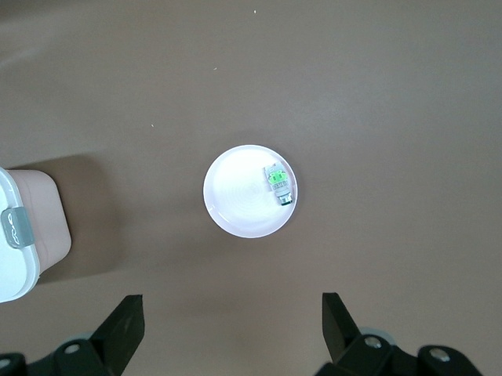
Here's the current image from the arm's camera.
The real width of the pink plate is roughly 7.3 inches.
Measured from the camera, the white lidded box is 19.2 inches away.
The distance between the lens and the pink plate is 23.9 inches.
